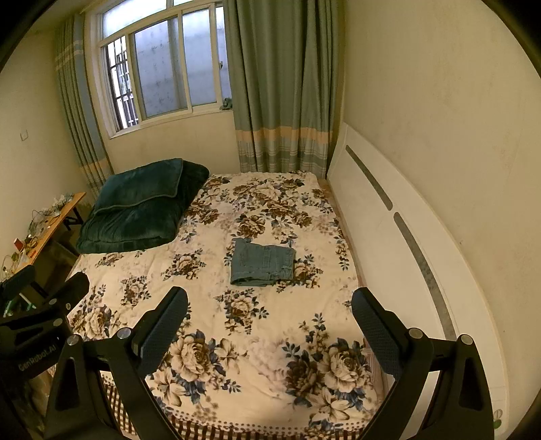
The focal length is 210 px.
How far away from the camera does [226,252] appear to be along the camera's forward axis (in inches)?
41.22

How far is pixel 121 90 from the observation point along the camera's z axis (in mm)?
1372

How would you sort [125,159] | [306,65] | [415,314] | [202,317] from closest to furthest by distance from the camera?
1. [415,314]
2. [202,317]
3. [306,65]
4. [125,159]

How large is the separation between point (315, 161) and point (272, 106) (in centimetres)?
56.1

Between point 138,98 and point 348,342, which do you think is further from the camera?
point 138,98

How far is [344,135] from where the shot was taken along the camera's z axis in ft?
4.350

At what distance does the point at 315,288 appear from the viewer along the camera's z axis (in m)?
0.878

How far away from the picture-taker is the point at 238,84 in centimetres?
123.7

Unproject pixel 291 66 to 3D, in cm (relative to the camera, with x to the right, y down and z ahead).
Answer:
(16.0, -116.0, 114.1)

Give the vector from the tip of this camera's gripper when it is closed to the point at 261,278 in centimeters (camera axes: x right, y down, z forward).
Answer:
(-3.2, 17.5, 74.9)

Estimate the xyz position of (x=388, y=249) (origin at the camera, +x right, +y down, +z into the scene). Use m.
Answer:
(0.500, 0.085, 0.762)

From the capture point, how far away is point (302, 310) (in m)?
0.803

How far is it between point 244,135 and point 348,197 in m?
0.926

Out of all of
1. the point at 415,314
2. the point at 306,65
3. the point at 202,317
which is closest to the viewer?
the point at 415,314

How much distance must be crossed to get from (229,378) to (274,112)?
64.08 inches

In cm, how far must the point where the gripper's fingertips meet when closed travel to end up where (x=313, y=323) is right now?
73.3

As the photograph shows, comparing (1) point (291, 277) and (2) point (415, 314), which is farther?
(1) point (291, 277)

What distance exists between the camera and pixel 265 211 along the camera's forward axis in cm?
127.3

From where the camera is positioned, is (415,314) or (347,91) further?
(347,91)

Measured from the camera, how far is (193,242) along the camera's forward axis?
110.6 centimetres

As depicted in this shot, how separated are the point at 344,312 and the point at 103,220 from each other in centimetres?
153.3

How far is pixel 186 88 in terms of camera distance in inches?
55.00

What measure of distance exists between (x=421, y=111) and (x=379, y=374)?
1001 millimetres

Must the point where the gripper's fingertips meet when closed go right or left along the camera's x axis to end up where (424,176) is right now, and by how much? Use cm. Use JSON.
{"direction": "right", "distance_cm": 55.9}

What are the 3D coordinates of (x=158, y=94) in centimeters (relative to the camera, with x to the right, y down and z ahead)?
(-101.8, -124.7, 142.4)

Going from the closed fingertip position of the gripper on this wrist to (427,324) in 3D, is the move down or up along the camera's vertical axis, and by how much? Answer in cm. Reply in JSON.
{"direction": "down", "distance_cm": 26.2}

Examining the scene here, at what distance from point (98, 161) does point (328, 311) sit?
236.7 centimetres
